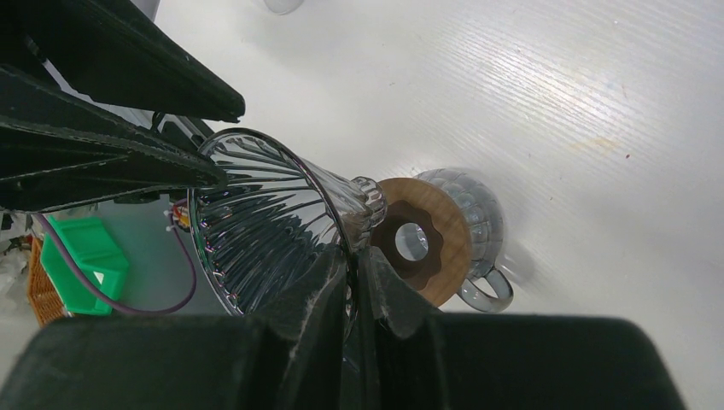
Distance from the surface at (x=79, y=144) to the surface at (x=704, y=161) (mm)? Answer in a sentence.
The actual distance between the surface at (x=704, y=161) and the surface at (x=79, y=144) is close to 362 mm.
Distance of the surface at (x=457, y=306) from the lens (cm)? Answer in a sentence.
The surface at (x=457, y=306) appears at a camera distance of 35.7 cm.
